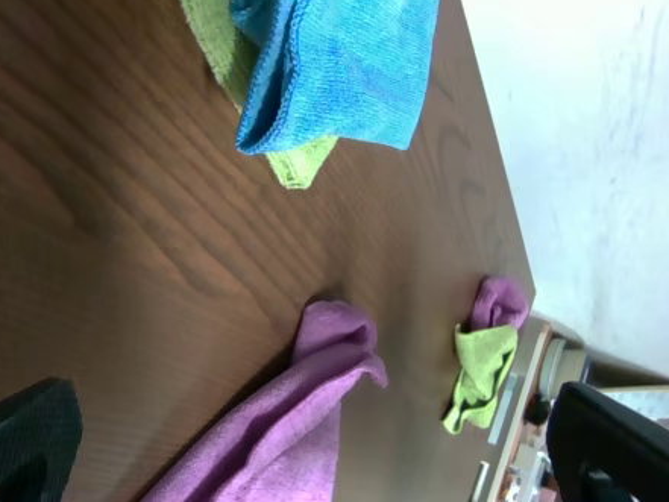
### to bring the blue cloth located at (332, 11) to the green cloth located at (489, 345), closer to camera or farther from camera?
farther

### Someone wants to drag the lilac cloth located at (502, 307) to the blue cloth located at (332, 11). Do they drag it right or left in the picture?
left

### Which side of the image would the green cloth located at (489, 345) move toward on its way to the blue cloth located at (332, 11), the left or the right?
left

### Would you say the blue cloth located at (332, 11) is farther from the viewer than the lilac cloth located at (502, 307), or closer to the viewer?
closer

### Which vertical direction in the frame gets the lilac cloth located at (502, 307) over to the blue cloth located at (332, 11)?
up

